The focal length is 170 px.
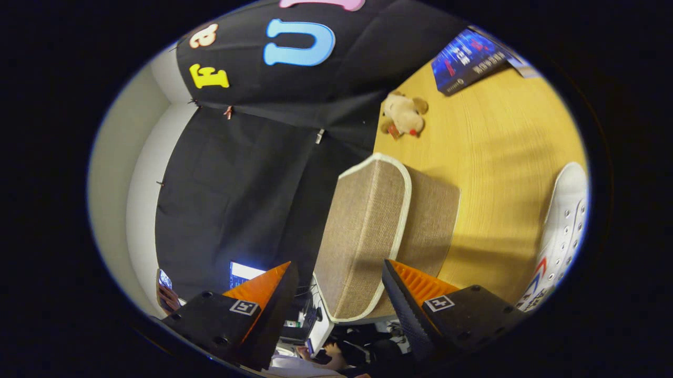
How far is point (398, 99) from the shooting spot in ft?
1.43

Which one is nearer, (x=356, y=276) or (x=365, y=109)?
(x=356, y=276)

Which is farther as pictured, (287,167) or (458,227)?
(287,167)

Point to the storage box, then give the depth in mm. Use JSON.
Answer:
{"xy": [363, 236], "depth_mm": 205}

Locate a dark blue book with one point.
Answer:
[467,60]

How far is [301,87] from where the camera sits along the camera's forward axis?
0.73 m

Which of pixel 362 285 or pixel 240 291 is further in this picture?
pixel 362 285

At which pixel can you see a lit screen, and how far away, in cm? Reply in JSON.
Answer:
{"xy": [242, 273], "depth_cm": 82.5}

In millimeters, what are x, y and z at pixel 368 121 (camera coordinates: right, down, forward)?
(166, -517, 950)

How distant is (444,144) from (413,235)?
250mm

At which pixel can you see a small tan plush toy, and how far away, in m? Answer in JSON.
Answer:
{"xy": [401, 115], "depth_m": 0.401}

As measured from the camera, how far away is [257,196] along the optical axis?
3.174ft

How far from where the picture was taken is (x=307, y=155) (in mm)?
1026

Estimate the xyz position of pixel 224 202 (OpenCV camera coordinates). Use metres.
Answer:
(-0.742, 0.052, 0.919)

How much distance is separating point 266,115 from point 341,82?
1.964 feet

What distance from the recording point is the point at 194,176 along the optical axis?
0.88 m

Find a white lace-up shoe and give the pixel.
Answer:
(562, 231)

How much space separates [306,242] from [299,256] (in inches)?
4.68

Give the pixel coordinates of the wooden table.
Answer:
(499, 147)

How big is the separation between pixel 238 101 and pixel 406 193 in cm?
126.1

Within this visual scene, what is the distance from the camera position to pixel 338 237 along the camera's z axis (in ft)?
0.92

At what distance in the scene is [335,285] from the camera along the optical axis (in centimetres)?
22.1

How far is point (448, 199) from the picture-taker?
0.25m
